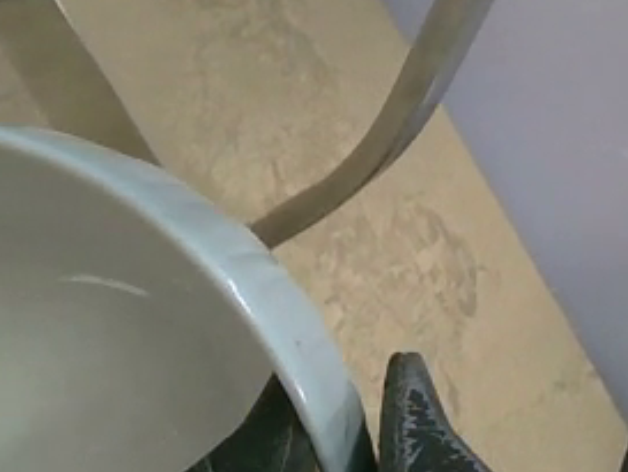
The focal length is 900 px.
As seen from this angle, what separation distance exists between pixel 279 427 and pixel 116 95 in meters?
0.301

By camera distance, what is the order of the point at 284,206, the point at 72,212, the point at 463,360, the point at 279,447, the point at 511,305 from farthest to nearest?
the point at 511,305 > the point at 463,360 > the point at 284,206 > the point at 72,212 > the point at 279,447

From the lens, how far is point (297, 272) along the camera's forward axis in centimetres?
42.9

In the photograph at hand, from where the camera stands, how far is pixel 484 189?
1.993 feet

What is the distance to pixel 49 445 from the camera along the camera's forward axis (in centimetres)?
15.9

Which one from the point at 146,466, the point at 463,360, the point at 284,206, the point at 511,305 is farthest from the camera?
the point at 511,305

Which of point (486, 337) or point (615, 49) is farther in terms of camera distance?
point (615, 49)

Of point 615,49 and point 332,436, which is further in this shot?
point 615,49

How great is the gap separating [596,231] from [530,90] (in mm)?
112

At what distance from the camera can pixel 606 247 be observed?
628 millimetres

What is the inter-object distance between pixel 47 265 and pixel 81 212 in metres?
0.016

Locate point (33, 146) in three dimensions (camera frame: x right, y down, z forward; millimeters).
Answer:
(-35, -11, 118)

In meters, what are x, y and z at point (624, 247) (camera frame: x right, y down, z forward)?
(0.223, 0.008, 0.622)

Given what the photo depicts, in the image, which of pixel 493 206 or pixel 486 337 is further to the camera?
pixel 493 206

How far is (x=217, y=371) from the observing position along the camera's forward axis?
0.474 feet

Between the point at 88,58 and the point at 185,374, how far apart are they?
263 mm

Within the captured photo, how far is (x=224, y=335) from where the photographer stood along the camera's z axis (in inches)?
5.50

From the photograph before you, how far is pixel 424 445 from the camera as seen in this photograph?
0.100 metres

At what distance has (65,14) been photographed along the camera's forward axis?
15.09 inches

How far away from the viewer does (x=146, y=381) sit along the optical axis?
15.3cm

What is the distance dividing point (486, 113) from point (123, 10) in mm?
306

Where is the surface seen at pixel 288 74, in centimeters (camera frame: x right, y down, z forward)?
(-1.3, -8.7, 48.7)

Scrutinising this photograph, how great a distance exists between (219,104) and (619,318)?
0.363 m
